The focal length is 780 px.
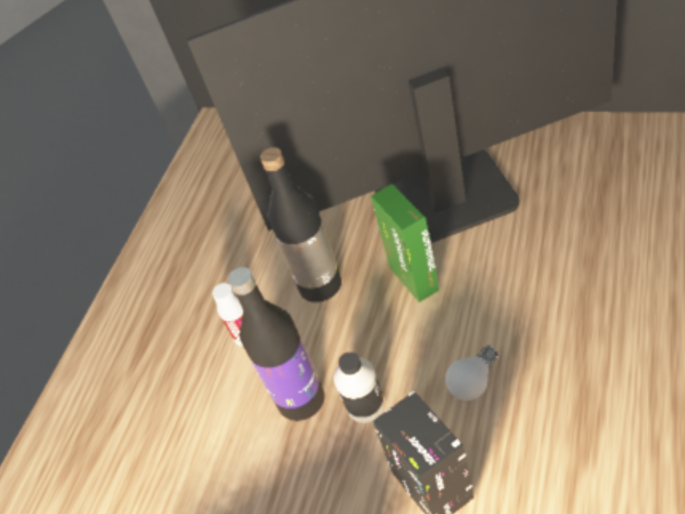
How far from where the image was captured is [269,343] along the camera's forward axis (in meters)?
1.006

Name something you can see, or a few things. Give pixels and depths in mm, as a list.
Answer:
- box (425, 458): 908 mm
- bottle (229, 310): 1192 mm

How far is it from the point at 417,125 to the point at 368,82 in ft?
0.401

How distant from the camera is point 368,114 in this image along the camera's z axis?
46.59 inches

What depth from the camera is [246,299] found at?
962mm

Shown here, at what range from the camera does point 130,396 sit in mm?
1244

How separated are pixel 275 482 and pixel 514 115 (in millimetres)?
691

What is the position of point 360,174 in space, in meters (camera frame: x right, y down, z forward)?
(0.028, -0.135, 1.266)

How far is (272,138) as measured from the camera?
3.808ft

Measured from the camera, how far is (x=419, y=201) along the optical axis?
1369 mm

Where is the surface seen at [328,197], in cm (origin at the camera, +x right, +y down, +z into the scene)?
(-2.4, -9.9, 128.0)

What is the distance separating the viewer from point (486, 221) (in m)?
1.315

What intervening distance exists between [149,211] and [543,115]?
76.4 cm

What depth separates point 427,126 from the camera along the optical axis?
1202 mm
